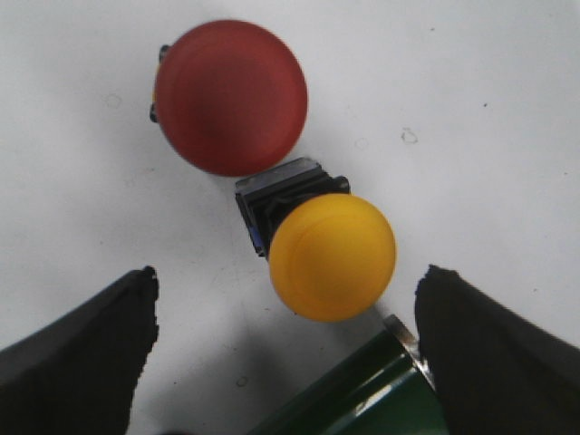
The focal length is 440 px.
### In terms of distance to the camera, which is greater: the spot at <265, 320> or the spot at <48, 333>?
the spot at <265, 320>

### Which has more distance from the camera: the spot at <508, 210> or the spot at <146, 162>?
The spot at <508, 210> is the more distant one.

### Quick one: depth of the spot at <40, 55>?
Roughly 16.4 cm.

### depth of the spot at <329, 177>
16.6 cm, roughly.

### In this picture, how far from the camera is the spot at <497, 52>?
The depth is 20.7 cm.

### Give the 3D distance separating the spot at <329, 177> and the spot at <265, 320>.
They're about 8.2 cm apart.

